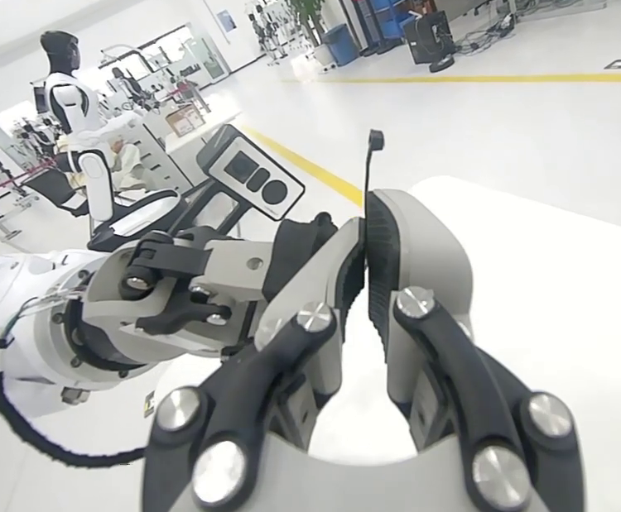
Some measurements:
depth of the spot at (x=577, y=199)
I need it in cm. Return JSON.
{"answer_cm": 130.0}

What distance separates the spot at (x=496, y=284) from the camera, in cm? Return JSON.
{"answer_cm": 42.5}

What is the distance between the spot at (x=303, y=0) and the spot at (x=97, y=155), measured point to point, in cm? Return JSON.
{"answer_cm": 373.8}

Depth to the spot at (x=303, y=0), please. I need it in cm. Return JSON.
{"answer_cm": 469.6}

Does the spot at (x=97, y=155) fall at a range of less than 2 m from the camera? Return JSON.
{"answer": false}

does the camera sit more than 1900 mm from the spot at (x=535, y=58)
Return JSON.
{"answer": true}

